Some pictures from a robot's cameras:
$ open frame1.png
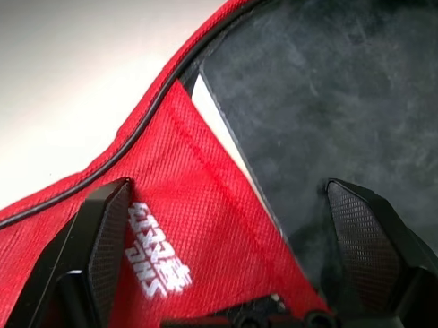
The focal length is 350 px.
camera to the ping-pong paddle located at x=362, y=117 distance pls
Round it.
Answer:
0.14 metres
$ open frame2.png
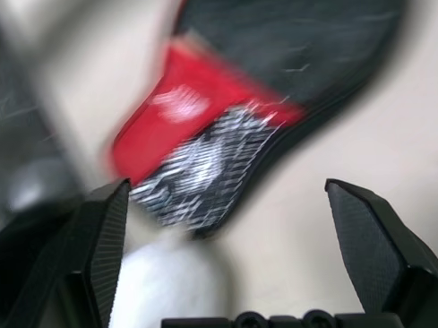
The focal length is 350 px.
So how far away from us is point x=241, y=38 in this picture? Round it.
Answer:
0.29 metres
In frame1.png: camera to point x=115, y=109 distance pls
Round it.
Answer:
0.14 metres
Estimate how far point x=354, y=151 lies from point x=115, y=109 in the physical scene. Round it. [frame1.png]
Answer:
0.09 metres
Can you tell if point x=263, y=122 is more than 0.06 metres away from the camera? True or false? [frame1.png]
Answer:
true
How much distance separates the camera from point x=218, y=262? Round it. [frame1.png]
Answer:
0.13 metres
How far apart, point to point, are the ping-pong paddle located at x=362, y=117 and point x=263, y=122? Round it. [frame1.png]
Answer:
0.04 metres
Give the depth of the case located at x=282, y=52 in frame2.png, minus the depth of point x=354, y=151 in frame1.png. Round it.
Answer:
0.14 metres
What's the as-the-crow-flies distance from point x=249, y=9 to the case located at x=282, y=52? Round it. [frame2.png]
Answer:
0.04 metres
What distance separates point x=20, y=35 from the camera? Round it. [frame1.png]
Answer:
0.14 metres
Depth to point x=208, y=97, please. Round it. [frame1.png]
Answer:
0.14 metres
